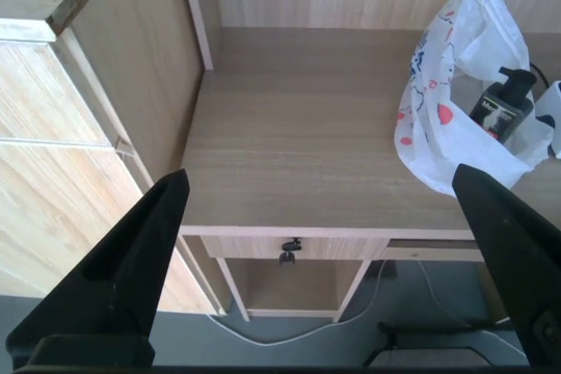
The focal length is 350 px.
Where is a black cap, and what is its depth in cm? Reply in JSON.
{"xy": [522, 79], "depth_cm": 42.3}
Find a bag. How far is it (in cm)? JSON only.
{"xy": [455, 143], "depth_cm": 43.4}
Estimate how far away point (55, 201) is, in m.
0.502
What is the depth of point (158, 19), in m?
0.447
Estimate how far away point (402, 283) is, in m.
1.110
